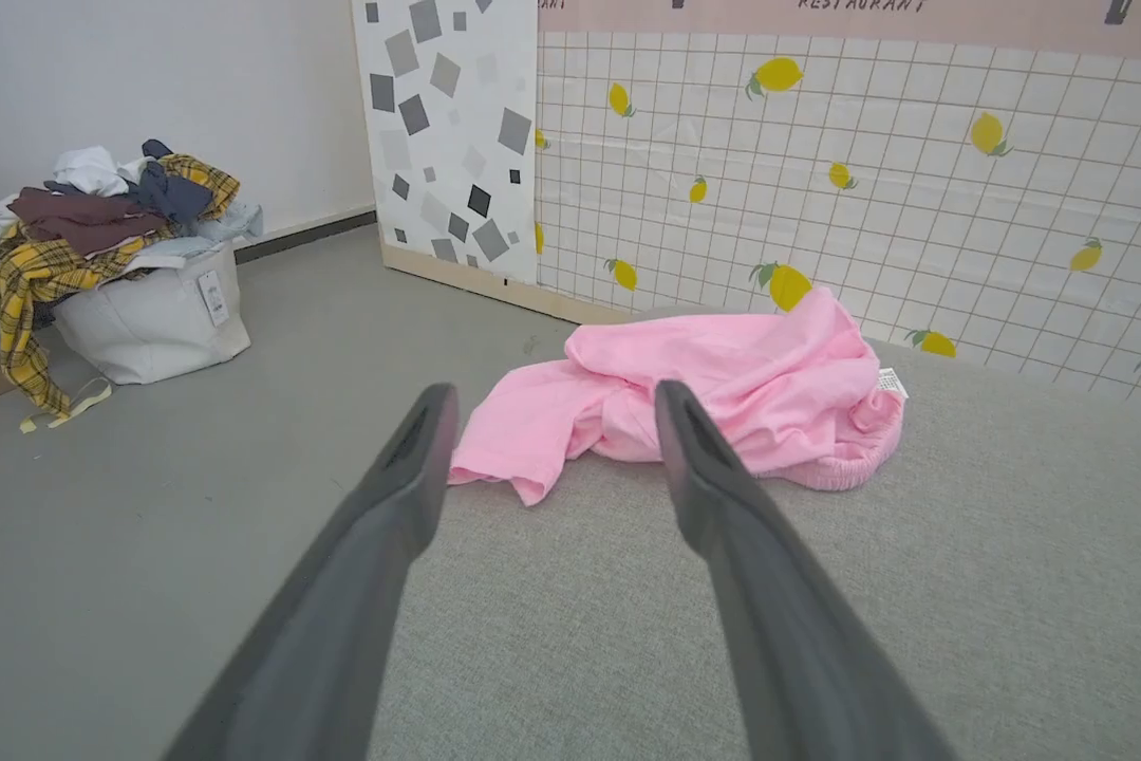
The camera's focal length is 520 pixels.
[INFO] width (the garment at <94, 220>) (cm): 10.6
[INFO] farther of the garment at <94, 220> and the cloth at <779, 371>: garment
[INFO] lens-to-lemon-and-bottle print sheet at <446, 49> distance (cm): 113.4
